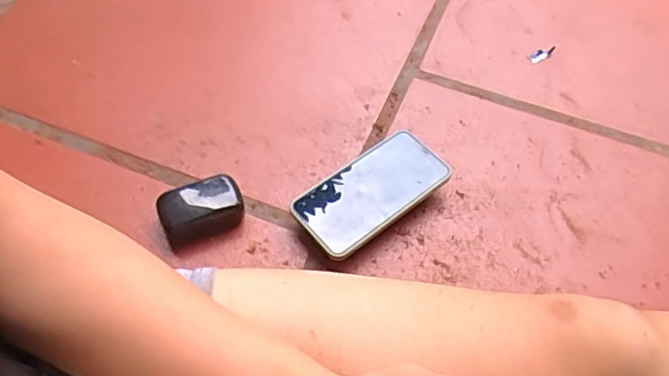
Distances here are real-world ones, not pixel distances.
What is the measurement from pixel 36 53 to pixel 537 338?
64.0 cm

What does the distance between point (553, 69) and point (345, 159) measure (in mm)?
320

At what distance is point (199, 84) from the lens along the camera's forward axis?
2.119 feet

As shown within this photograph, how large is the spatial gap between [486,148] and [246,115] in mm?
270

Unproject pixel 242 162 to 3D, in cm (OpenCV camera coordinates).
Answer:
(-9.6, -2.7, 58.4)

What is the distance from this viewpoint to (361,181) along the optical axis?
0.549m

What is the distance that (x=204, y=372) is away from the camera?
0.943 feet

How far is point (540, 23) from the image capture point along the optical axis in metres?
0.736

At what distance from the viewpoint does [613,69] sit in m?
0.714

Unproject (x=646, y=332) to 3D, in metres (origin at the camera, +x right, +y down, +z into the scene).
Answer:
(0.185, 0.086, 0.311)

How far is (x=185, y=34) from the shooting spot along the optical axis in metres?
0.698

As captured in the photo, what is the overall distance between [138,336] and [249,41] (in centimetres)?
48.1

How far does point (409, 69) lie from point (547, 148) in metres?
0.192

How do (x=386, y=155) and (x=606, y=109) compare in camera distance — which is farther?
(x=606, y=109)

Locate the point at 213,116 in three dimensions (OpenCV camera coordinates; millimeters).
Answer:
(-133, -78, 614)

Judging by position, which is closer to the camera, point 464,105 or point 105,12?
point 464,105

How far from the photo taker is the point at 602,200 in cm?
57.4

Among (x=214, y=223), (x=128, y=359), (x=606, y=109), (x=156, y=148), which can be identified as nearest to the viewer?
(x=128, y=359)

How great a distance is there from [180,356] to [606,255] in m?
0.434

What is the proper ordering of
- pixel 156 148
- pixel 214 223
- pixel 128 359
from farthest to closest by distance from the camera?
pixel 156 148 > pixel 214 223 > pixel 128 359

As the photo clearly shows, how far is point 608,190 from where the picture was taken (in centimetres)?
58.2

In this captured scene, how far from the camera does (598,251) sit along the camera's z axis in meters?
0.541

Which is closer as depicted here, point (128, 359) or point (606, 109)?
point (128, 359)
